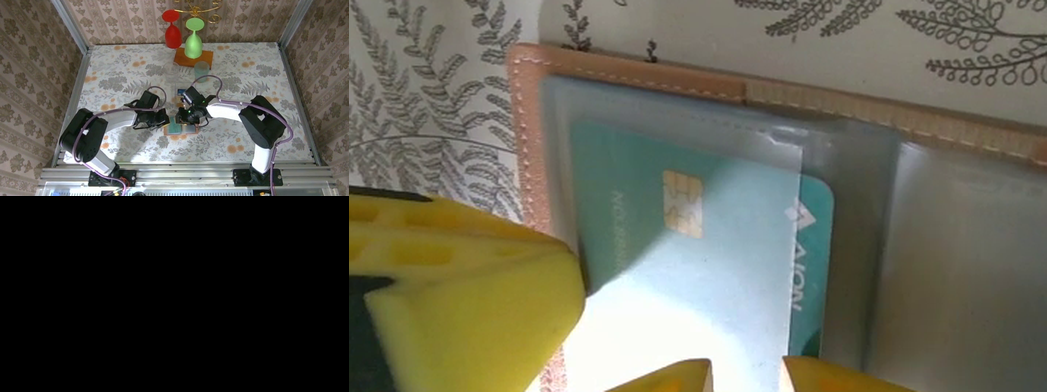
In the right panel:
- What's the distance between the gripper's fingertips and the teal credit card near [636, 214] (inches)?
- 1.4 inches
